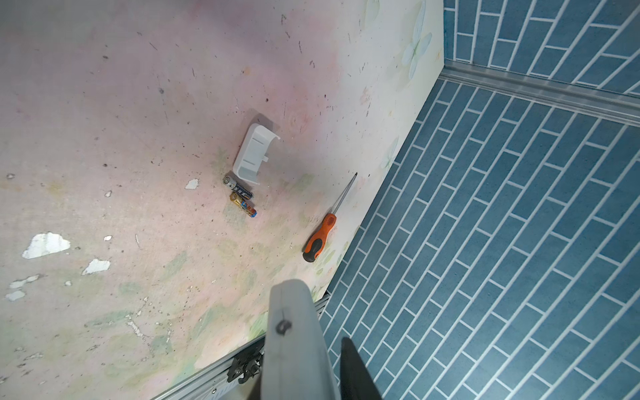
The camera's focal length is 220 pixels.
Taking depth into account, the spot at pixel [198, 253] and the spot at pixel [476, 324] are six hundred eighty millimetres apart.
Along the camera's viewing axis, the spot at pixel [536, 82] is five hundred sixteen millimetres out.
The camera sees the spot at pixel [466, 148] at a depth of six hundred six millimetres.
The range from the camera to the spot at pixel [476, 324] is five hundred seventy-nine millimetres.
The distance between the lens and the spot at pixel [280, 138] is two hundred forty-eight millimetres.
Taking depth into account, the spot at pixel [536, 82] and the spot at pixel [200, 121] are seven hundred twenty-five millimetres apart.
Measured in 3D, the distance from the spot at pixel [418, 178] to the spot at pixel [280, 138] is five hundred forty-six millimetres.
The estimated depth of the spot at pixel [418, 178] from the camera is six hundred sixty-five millimetres.
